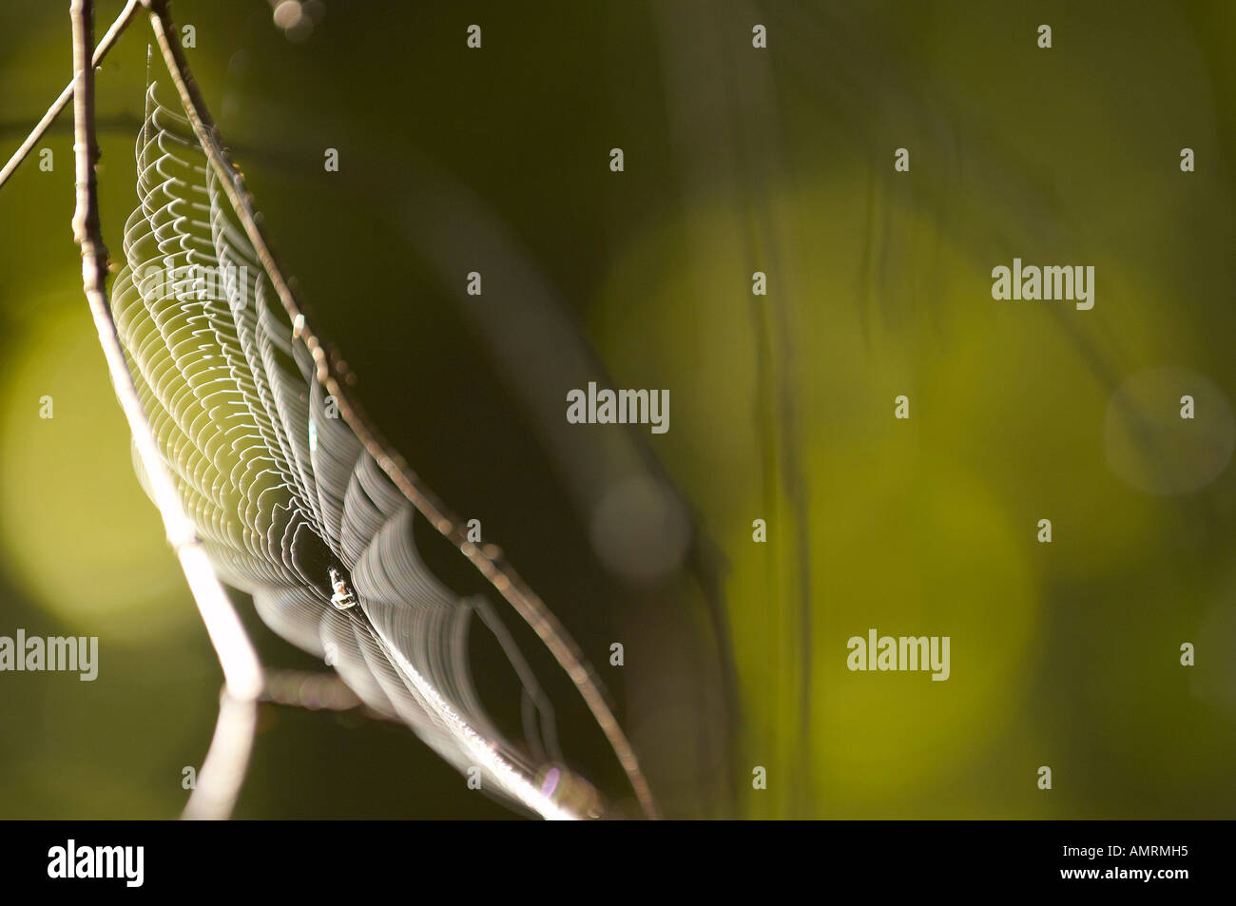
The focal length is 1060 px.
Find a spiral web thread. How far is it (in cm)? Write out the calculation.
Position in the image: (296, 473)
Edges: (147, 93), (543, 815)
Span in pixels = √((543 − 147)² + (815 − 93)²) = 823 px
Physical span ≈ 16.0 cm
Depth = focal length × physical span ÷ span in pixels = 1060 × 16.0 ÷ 823 = 20.6 cm
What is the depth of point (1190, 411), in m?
0.205
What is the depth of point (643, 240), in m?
0.205
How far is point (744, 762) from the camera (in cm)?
20.6
